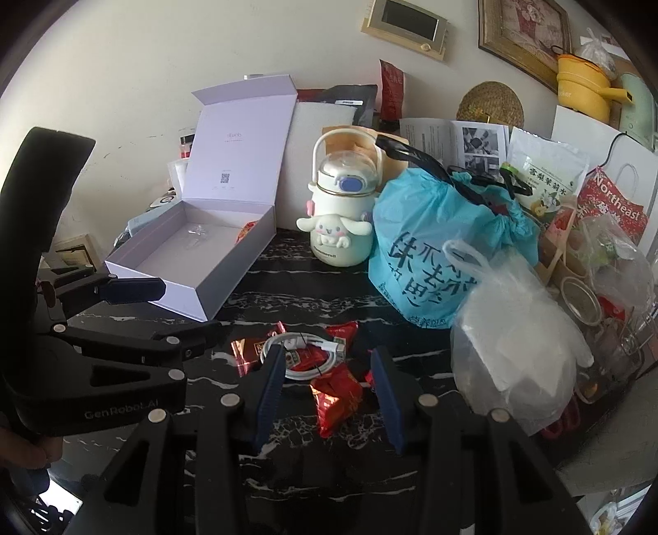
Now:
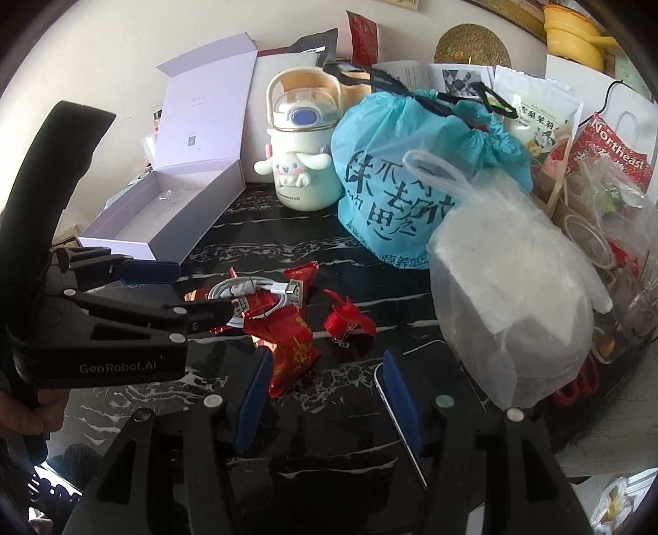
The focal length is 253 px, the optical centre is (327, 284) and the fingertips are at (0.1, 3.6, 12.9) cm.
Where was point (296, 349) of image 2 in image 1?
[351, 401]
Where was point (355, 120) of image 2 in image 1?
[401, 198]
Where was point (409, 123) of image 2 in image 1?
[448, 210]
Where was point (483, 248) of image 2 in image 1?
[498, 327]
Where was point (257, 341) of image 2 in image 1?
[318, 394]
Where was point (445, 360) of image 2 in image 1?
[457, 404]
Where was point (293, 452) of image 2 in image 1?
[337, 480]
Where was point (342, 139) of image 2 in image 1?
[386, 214]
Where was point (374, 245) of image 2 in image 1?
[404, 309]
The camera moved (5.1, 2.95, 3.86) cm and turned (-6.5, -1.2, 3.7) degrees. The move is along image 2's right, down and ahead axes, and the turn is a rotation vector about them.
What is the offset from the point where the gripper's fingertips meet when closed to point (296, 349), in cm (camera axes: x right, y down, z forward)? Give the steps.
Match in image 1: (351, 401)
Lens distortion: small
Without the rotation = (351, 401) rotated by (6.5, 1.2, -3.7) degrees = (361, 366)
Disparity in x = 361 - 296 = 65 px
Pixels from centre = 361 - 327 = 34 px
Depth = (focal length · move right - pixels from centre · move ahead) / disparity = (253 · 5.1 - 34 · 3.86) / 65 = (1290.3 - 131.24) / 65 = 1159.06 / 65 = 17.8 cm
Right of the camera = (x - centre x) · depth / focal length = (296 - 327) · 17.8 / 253 = -2.2 cm
Down from the camera = (y - centre y) · depth / focal length = (349 - 284) · 17.8 / 253 = 4.6 cm
From the fingertips = (right, down, depth) - fingertips = (-2.2, 4.6, 17.8) - (0.1, 3.6, 12.9) = (-2.3, 1.0, 4.9) cm
Between the fingers? no
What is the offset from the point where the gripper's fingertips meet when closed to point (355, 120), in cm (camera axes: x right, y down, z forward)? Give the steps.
Match in image 1: (401, 198)
Lens distortion: large, but it mostly cancels out here
Without the rotation = (401, 198) rotated by (6.5, 1.2, -3.7) degrees = (404, 159)
Disparity in x = 404 - 355 = 49 px
Pixels from centre = 404 - 327 = 77 px
Depth = (focal length · move right - pixels from centre · move ahead) / disparity = (253 · 5.1 - 77 · 3.86) / 49 = (1290.3 - 297.22) / 49 = 993.08 / 49 = 20.3 cm
Right of the camera ≈ 2.7 cm
Down from the camera ≈ -15.6 cm
From the fingertips = (right, down, depth) - fingertips = (2.7, -15.6, 20.3) - (0.1, 3.6, 12.9) = (2.6, -19.2, 7.4) cm
Between the fingers? no
